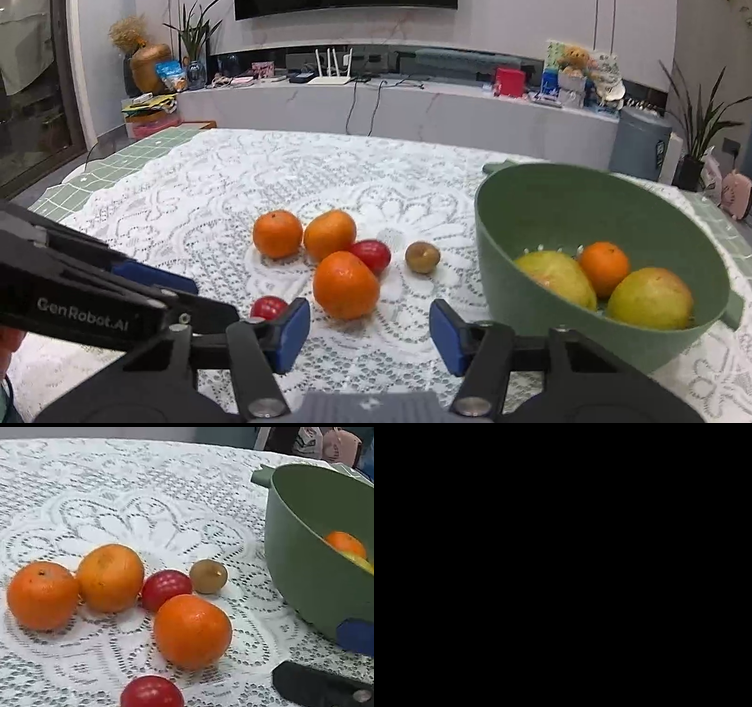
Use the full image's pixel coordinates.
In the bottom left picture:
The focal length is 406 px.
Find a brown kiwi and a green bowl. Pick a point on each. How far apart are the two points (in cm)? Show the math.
Brown kiwi: pixel (208, 576), depth ≈ 29.3 cm
Green bowl: pixel (301, 579), depth ≈ 26.7 cm
Gap across the image ≈ 6.3 cm
Depth gap = 29.3 - 26.7 = 2.6 cm
Distance = √(gap across the image² + depth gap²) = √(6.3² + 2.6²) = 6.8 cm
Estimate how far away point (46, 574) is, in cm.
23.4
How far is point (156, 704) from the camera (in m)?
0.20
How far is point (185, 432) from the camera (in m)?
1.61
